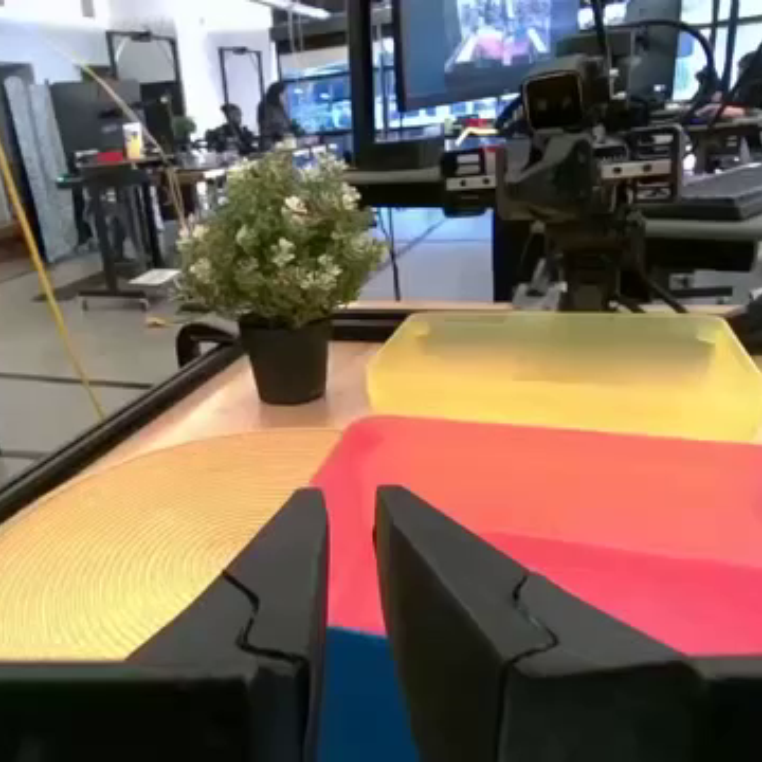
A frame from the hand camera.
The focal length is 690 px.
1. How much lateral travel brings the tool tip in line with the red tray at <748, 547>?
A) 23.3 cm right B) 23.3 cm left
A) 23.3 cm right
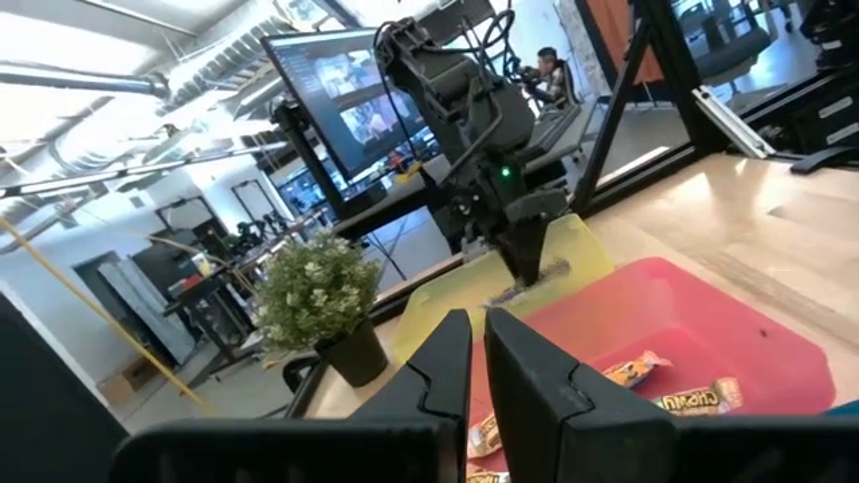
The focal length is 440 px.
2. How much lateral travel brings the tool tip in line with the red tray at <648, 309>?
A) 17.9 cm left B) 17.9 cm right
B) 17.9 cm right
